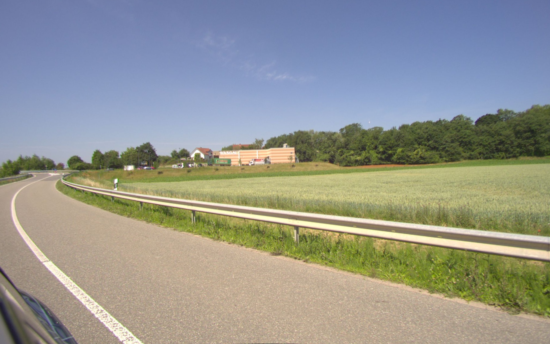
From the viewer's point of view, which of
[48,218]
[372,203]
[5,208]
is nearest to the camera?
[48,218]

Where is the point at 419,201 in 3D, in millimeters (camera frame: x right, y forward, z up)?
(6569, 12589, -1323)

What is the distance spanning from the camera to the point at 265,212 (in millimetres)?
15476

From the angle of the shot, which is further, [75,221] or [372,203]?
[372,203]

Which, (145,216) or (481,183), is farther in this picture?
(481,183)

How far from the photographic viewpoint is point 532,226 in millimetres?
9115

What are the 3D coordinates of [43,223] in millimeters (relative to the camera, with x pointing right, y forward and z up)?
(-7365, 9286, -1657)

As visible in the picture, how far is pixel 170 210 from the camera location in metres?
11.1

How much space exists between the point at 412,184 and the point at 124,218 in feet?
71.9

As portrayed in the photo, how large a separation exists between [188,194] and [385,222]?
58.5 feet

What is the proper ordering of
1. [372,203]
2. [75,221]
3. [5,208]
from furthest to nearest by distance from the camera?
1. [5,208]
2. [372,203]
3. [75,221]

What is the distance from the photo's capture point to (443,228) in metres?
10.3

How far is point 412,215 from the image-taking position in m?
11.4

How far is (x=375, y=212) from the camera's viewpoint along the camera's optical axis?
41.6 ft

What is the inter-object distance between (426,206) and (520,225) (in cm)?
276

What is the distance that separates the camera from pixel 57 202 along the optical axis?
1690cm

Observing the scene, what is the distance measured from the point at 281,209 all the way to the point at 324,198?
2471mm

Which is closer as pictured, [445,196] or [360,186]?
[445,196]

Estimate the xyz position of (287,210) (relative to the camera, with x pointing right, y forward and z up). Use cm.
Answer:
(90, 1547, -209)

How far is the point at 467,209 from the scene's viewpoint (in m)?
10.5

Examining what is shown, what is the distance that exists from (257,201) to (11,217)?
11.7 m

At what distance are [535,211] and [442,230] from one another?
2864 millimetres

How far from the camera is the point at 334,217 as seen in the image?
13221 mm
